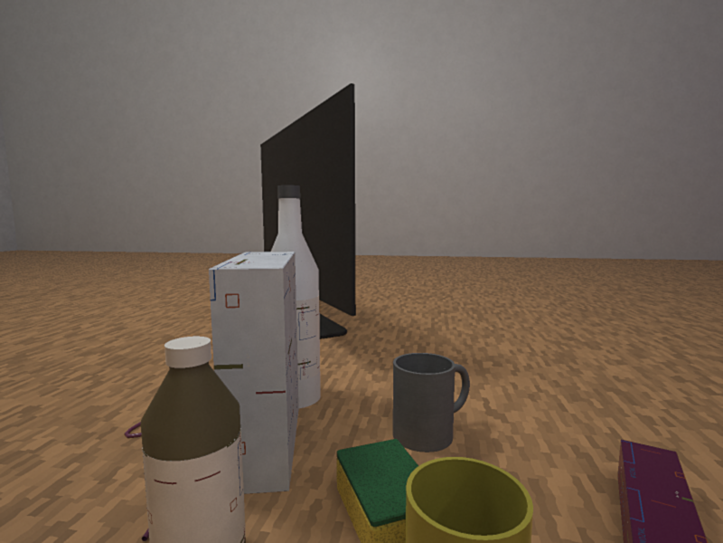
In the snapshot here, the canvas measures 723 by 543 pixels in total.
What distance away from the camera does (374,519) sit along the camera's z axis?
11.73 inches

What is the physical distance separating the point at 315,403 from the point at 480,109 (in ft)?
8.019

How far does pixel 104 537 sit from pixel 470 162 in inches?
102.43

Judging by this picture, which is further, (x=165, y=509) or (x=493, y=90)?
(x=493, y=90)

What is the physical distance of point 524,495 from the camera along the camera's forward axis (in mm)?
246

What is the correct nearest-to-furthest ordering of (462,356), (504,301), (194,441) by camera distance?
(194,441) → (462,356) → (504,301)

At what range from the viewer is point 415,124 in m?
2.625

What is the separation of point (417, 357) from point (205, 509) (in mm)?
297

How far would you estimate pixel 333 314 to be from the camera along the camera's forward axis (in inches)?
43.11

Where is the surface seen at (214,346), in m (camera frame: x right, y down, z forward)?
(-0.131, 0.067, 0.363)

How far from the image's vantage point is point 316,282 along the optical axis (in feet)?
1.840

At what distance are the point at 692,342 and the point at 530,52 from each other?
220.1cm

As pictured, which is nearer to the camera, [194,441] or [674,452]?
[194,441]

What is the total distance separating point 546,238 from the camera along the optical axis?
2.576m

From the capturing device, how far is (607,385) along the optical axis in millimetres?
629

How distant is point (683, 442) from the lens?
472 mm

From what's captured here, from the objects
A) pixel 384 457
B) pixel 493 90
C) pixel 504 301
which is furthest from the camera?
pixel 493 90

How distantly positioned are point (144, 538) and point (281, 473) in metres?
0.118

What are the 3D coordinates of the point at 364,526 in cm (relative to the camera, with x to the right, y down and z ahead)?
(0.2, 19.6, 31.3)

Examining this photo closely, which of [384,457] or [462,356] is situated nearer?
[384,457]

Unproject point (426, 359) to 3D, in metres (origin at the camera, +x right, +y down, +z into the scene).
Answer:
(0.081, 0.110, 0.509)

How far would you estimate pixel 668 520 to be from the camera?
0.972 ft

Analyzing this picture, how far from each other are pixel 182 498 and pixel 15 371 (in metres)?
0.635
